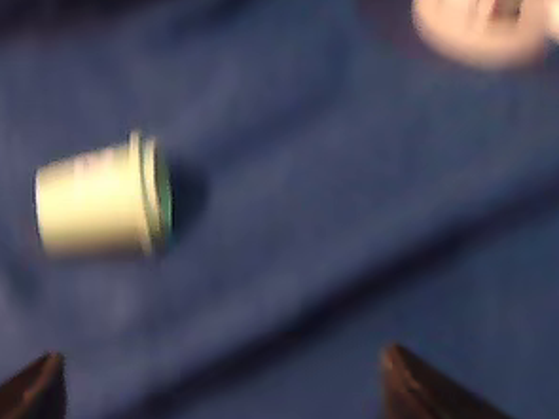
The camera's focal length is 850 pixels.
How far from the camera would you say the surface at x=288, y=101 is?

35 cm.

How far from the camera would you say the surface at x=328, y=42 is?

38 cm.

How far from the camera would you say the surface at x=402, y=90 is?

37 cm.

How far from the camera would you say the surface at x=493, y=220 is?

32 cm.

